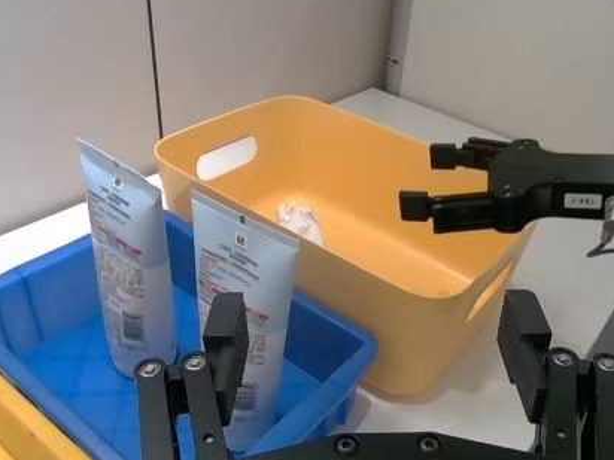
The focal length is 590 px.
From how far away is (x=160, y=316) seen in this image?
0.414 m

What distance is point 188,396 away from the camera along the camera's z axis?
0.151 meters

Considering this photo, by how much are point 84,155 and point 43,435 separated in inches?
6.22

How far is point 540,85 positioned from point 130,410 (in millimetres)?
713

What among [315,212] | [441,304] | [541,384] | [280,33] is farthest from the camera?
[280,33]

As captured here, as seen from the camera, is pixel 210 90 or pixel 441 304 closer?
pixel 441 304

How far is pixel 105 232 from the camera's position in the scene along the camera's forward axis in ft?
1.225

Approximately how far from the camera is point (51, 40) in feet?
1.659

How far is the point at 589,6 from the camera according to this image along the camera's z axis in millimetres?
752

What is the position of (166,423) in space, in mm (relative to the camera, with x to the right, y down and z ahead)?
(-34, 48, 145)

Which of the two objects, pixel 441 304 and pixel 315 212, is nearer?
pixel 441 304

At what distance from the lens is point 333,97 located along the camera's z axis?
92.8 centimetres

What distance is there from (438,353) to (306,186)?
0.966 feet

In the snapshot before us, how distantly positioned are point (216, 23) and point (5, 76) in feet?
0.766

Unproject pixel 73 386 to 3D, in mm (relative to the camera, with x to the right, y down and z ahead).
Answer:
(-170, 115, 439)

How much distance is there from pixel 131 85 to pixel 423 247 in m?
0.333

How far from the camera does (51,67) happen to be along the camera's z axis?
0.518 metres

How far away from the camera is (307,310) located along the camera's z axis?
1.399ft

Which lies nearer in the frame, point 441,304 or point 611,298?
point 441,304

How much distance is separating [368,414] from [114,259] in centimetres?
21.8

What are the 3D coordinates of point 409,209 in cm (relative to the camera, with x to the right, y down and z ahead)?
(6.4, -1.3, 36.1)

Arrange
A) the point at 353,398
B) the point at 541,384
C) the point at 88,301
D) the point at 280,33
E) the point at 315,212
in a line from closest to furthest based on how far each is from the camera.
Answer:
the point at 541,384 → the point at 353,398 → the point at 88,301 → the point at 315,212 → the point at 280,33

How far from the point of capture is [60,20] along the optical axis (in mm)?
503
